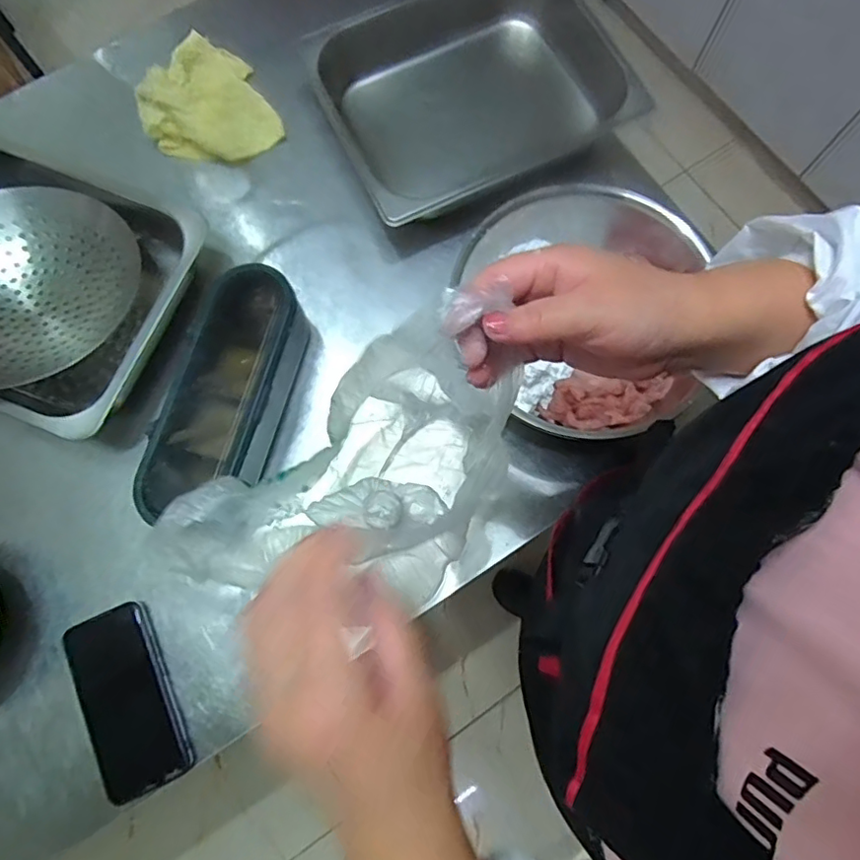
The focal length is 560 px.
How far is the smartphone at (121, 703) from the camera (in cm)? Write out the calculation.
Edge pixels: (100, 613), (155, 790)
True size across the line of sight ~ 17.3 cm
Size in pixels = sqrt((155 - 100)**2 + (790 - 613)**2) = 185 px
Depth = focal length * true size / size in pixels = 560 * 17.3 / 185 = 52.4 cm
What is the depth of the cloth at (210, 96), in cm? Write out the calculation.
Edge pixels: (175, 47), (267, 151)
True size across the line of sight ~ 16.1 cm
Size in pixels = sqrt((267 - 175)**2 + (151 - 47)**2) = 139 px
Depth = focal length * true size / size in pixels = 560 * 16.1 / 139 = 64.9 cm
